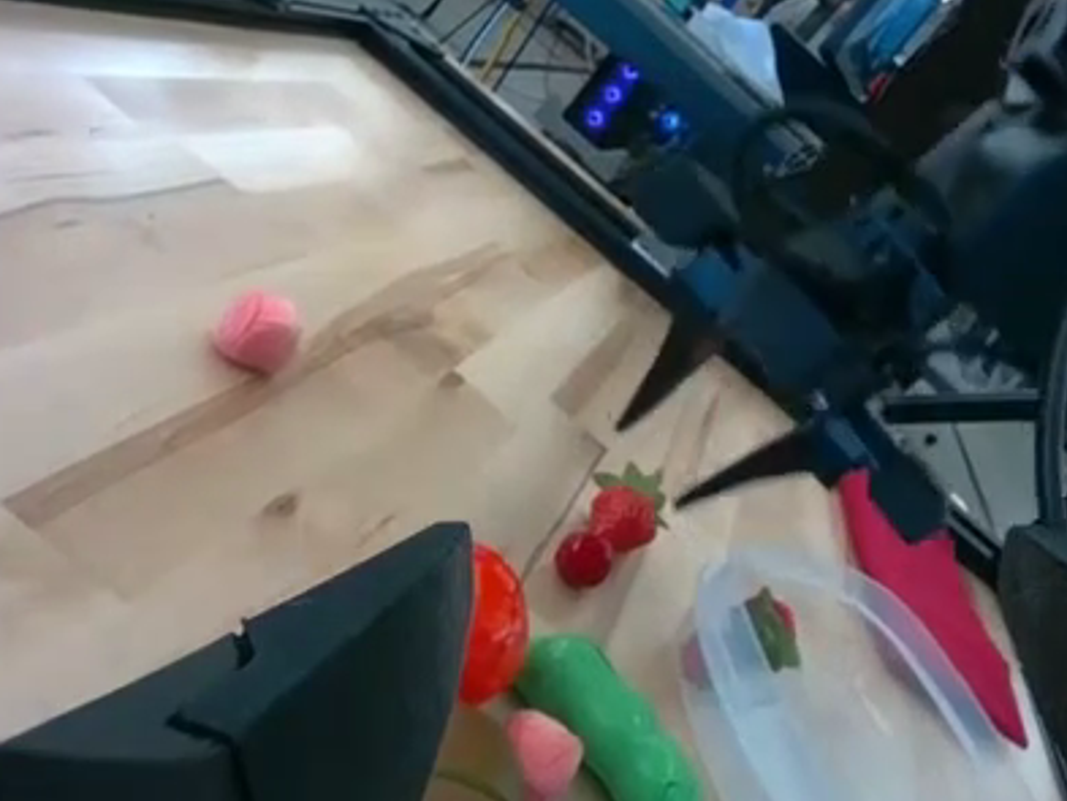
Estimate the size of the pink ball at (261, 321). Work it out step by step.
Physical size ≈ 3.3 cm
Endpoints: (246, 368), (271, 293)
Size in the image = sqrt((271 - 246)^2 + (368 - 293)^2) = 79 px
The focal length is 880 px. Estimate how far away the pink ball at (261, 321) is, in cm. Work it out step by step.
Depth = focal length * physical size / size in the image = 880 * 3.3 / 79 = 36.8 cm
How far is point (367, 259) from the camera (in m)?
0.51
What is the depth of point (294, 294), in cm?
43.8
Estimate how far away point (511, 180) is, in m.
0.80
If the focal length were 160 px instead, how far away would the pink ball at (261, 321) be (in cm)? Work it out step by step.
Depth = focal length * physical size / size in the image = 160 * 3.3 / 79 = 6.7 cm
